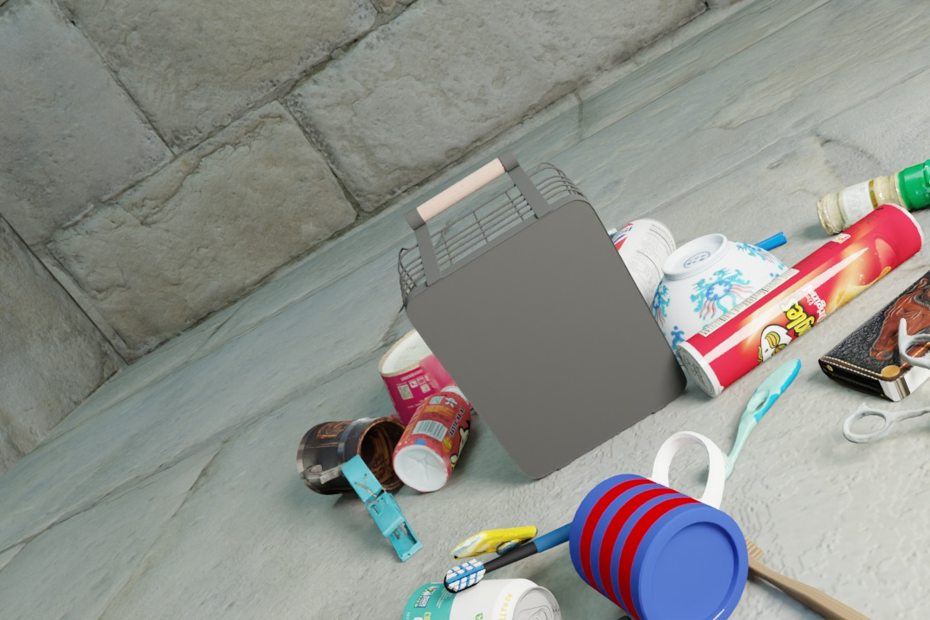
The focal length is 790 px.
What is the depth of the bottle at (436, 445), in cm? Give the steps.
Edges: (458, 387), (407, 486)
Physical size across the line of sight ~ 11.4 cm
Apparent size = sqrt((458 - 407)**2 + (486 - 387)**2) = 111 px
Distance = focal length * physical size / apparent size = 790 * 11.4 / 111 = 81.1 cm
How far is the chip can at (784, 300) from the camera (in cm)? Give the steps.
Edges: (689, 376), (914, 217)
Physical size across the line of sight ~ 22.6 cm
Apparent size = sqrt((914 - 689)**2 + (376 - 217)**2) = 276 px
Distance = focal length * physical size / apparent size = 790 * 22.6 / 276 = 64.7 cm
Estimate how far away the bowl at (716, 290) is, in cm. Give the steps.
Edges: (660, 327), (767, 247)
Physical size across the line of sight ~ 12.3 cm
Apparent size = sqrt((767 - 660)**2 + (327 - 247)**2) = 134 px
Distance = focal length * physical size / apparent size = 790 * 12.3 / 134 = 72.5 cm
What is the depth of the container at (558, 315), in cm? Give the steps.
Edges: (452, 184), (610, 438)
Physical size across the line of sight ~ 25.6 cm
Apparent size = sqrt((610 - 452)**2 + (438 - 184)**2) = 299 px
Distance = focal length * physical size / apparent size = 790 * 25.6 / 299 = 67.6 cm
